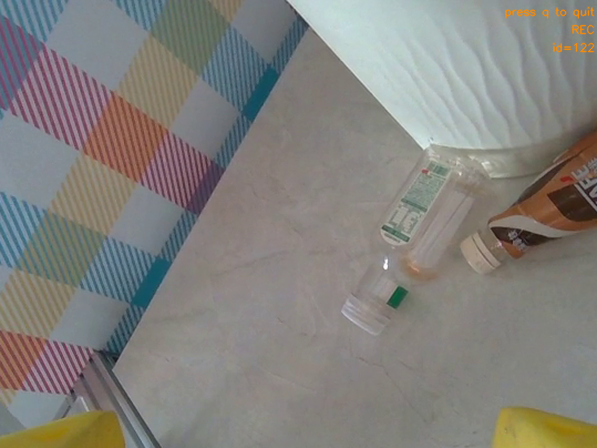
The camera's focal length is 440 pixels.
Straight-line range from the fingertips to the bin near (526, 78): 26.2 cm.
